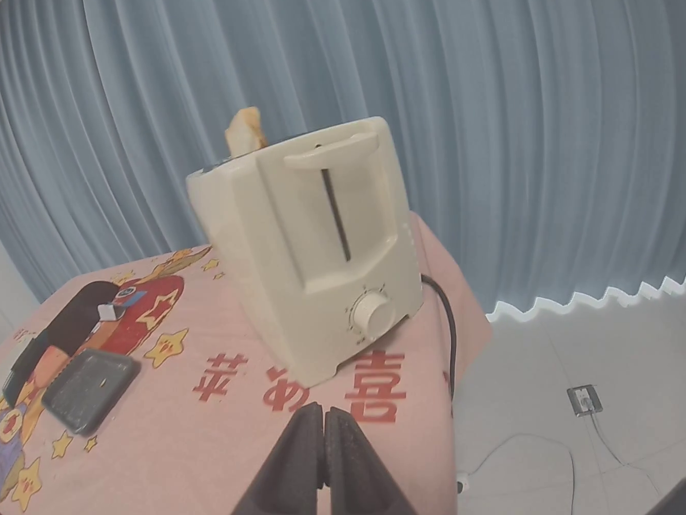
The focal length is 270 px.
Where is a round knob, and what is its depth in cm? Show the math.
Position in the image: (372, 312)
Opposite edges: (359, 330), (388, 298)
Apparent size = sqrt((388 - 359)^2 + (330 - 298)^2) = 43 px
Real size ≈ 2.8 cm
Distance from the camera = focal length * real size / apparent size = 270 * 2.8 / 43 = 17.6 cm
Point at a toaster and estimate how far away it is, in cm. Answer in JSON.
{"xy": [307, 222], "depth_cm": 14.8}
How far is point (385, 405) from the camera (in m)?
0.164
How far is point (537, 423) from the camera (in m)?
0.672
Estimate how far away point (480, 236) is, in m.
0.938
